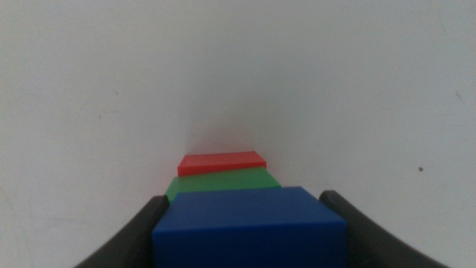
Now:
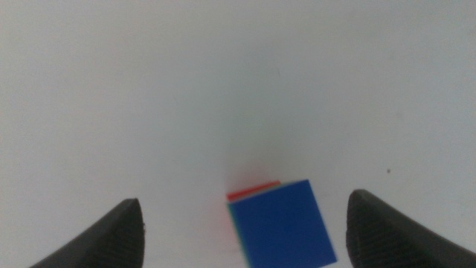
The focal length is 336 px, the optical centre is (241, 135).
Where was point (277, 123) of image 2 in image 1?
[275, 60]
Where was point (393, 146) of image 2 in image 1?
[431, 128]
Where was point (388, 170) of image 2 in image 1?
[413, 160]
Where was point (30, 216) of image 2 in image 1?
out of view
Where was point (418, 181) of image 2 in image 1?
[447, 183]
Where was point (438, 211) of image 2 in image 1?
[460, 226]
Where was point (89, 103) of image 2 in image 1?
out of view
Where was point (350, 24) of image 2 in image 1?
out of view
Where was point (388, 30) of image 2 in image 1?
out of view
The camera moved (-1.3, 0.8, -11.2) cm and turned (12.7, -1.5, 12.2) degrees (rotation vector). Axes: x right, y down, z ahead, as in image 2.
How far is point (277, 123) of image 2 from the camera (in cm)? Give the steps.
Match in image 1: (275, 60)
Lens distortion: small
With the camera's turn undone = (275, 60) rotated by (-12.7, 1.5, -12.2) degrees = (274, 129)
Shift in y = 129 − 123 = 6 px, too small to triangulate
Estimated depth ≈ 35.1 cm
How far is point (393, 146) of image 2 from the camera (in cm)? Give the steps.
Match in image 1: (431, 128)
Lens distortion: small
With the camera's turn undone = (431, 128) rotated by (-12.7, 1.5, -12.2) degrees = (446, 161)
Shift in x = 446 − 393 = 53 px
Pixels from centre = 446 − 241 = 205 px
Depth = (focal length × move right − pixels from centre × move ahead) / shift = (336 × (-1.3) − 205 × (-11.2)) / 53 = (-436.8 − (-2296)) / 53 = 1859.2 / 53 = 35.1 cm
